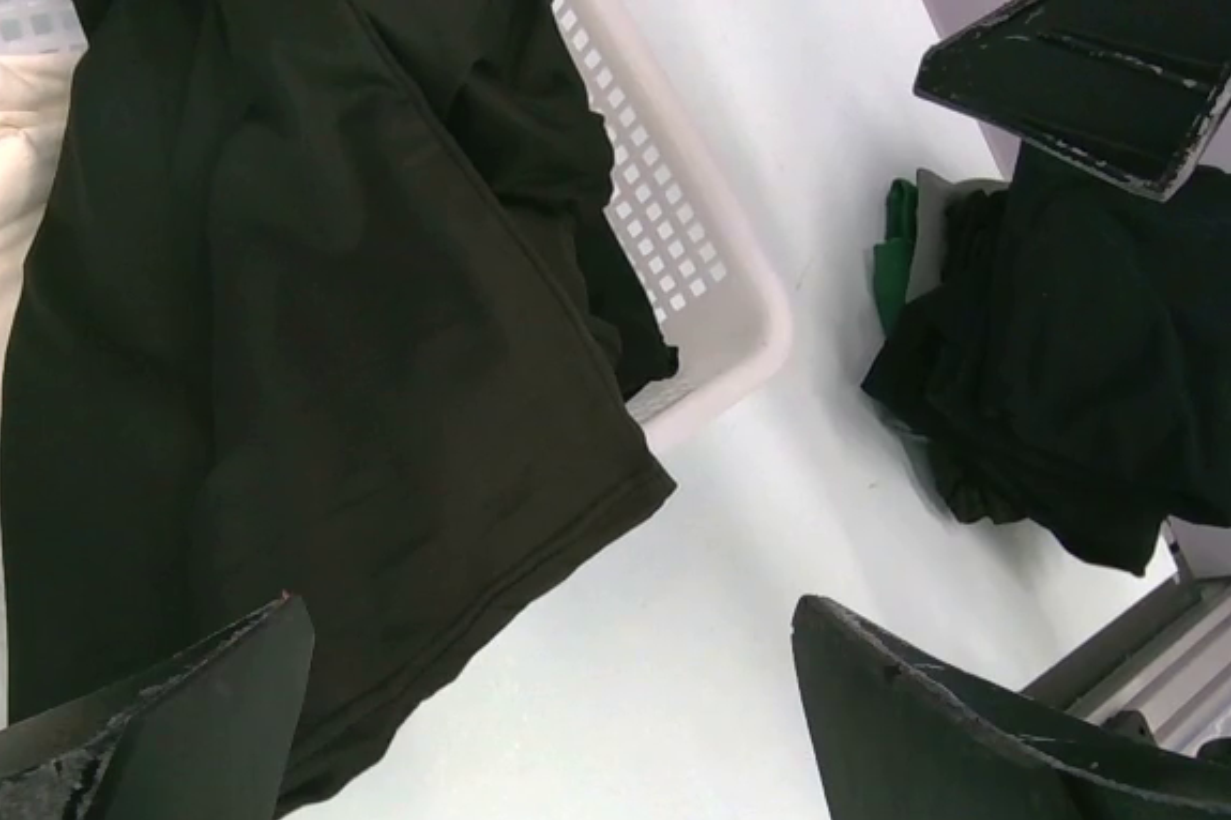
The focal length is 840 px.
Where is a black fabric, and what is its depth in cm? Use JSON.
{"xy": [315, 339], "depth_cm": 26.4}
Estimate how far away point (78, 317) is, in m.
0.28
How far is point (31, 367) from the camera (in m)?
0.28
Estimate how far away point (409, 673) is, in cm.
26.2
